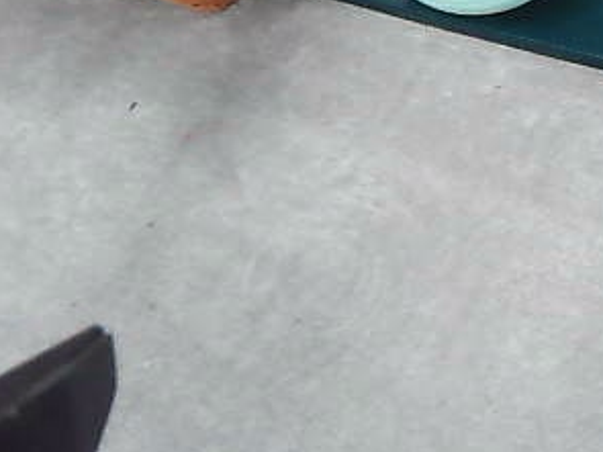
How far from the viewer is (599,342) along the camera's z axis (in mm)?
359

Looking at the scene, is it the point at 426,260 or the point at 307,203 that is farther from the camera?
the point at 307,203

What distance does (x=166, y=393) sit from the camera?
1.376 feet

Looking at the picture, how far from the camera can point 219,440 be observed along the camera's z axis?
40.1 centimetres

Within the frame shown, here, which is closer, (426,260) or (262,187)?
(426,260)

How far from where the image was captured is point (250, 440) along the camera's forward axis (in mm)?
396

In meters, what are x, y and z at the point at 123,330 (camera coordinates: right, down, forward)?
(-0.078, 0.046, 0.443)

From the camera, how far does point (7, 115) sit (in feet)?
1.754

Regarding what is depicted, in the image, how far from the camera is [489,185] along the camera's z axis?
40.9 cm

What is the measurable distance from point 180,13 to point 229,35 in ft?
0.126

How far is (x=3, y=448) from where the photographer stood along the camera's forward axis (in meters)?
0.106

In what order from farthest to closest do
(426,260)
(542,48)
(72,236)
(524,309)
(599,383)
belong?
(72,236) > (542,48) > (426,260) > (524,309) > (599,383)

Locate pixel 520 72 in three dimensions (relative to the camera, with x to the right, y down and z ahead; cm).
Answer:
(10.4, -7.4, 43.2)

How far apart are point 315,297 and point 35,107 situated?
0.212m

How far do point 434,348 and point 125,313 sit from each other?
147 millimetres

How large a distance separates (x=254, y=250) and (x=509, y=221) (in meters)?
0.119

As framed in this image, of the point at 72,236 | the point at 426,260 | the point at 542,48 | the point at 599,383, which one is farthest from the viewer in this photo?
the point at 72,236

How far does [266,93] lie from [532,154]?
0.146m

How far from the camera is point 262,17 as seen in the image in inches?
19.92

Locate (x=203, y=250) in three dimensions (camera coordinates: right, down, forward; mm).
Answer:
(-45, 11, 447)

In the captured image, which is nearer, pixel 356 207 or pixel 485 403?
pixel 485 403

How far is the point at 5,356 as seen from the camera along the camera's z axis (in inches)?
18.08

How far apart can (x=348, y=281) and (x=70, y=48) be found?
0.774 ft
